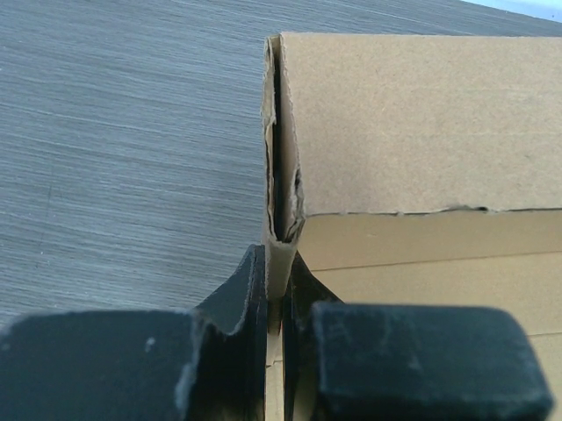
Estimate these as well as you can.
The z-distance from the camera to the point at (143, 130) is 26.8 centimeters.
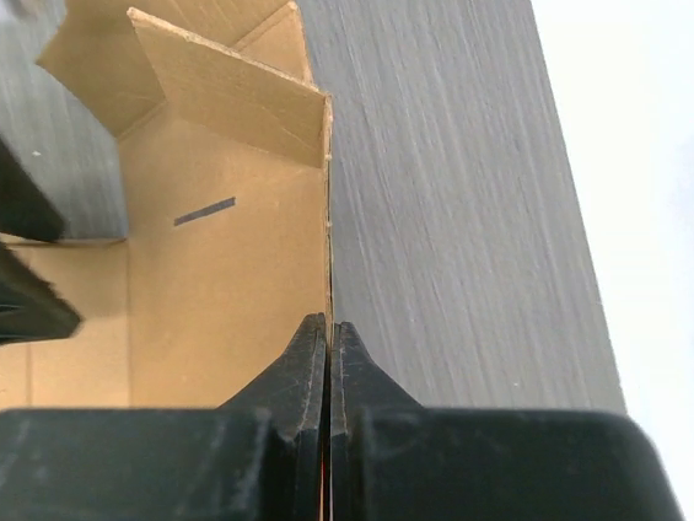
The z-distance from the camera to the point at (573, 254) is 42.2 centimeters.
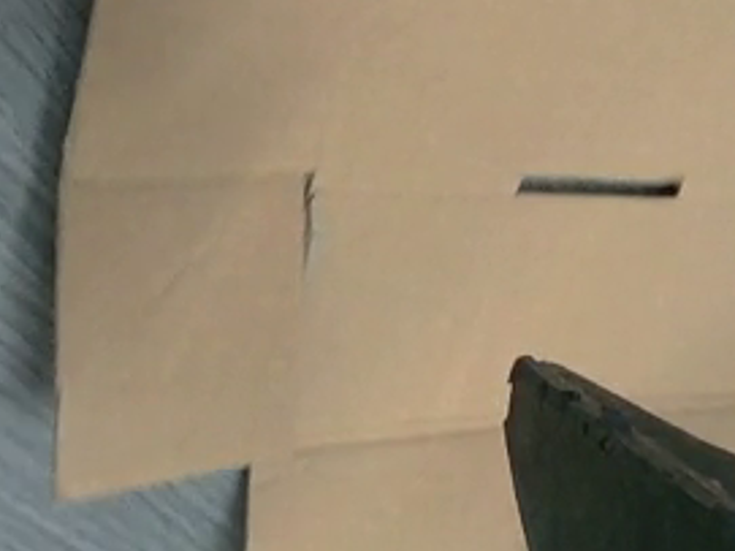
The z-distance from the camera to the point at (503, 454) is 28.2 centimeters.
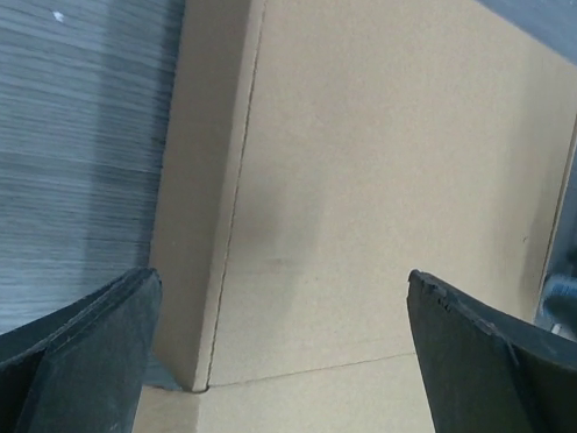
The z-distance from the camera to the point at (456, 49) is 21.8 centimeters.
